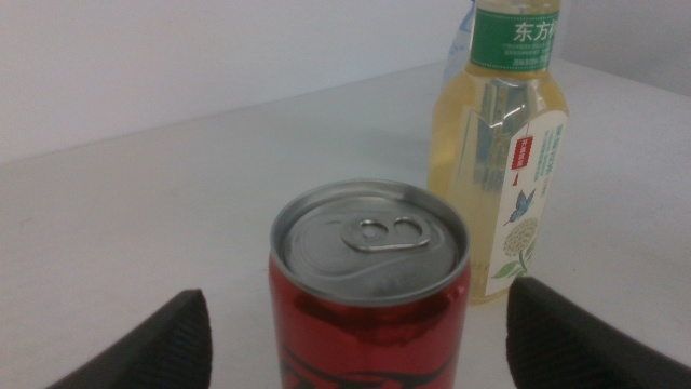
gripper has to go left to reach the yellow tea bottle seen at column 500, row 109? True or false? false
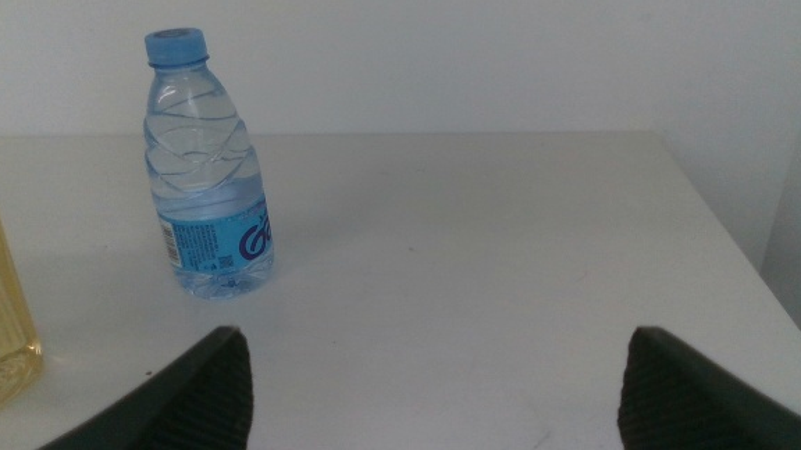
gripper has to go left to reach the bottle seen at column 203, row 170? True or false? true
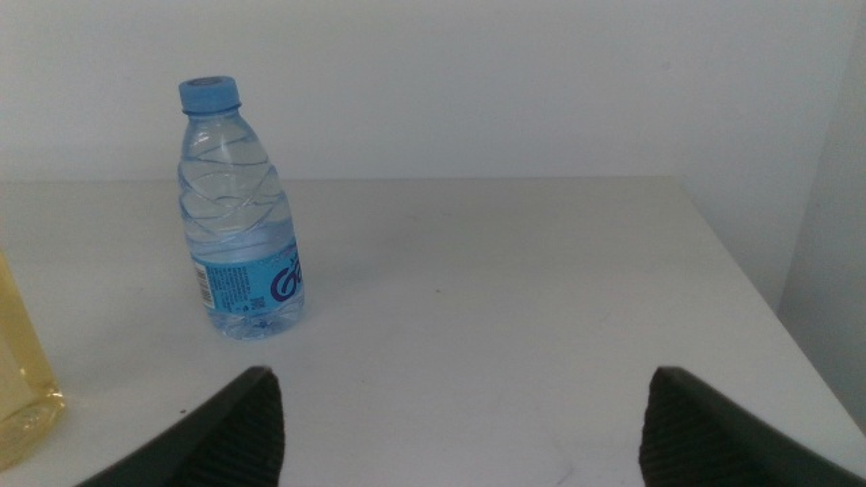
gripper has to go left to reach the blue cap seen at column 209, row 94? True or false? true
